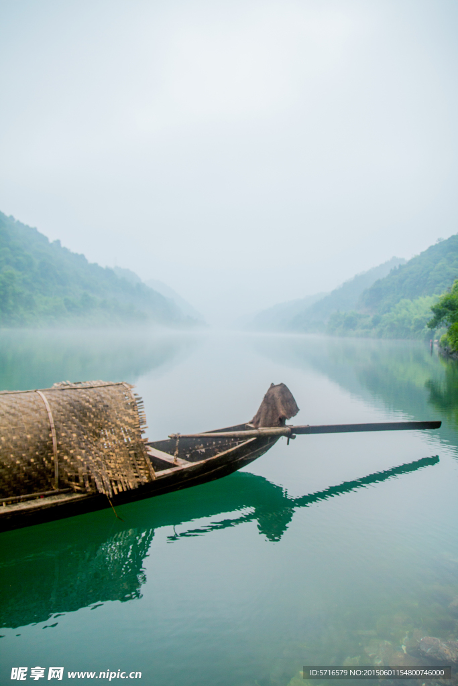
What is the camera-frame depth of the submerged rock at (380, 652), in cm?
347.9
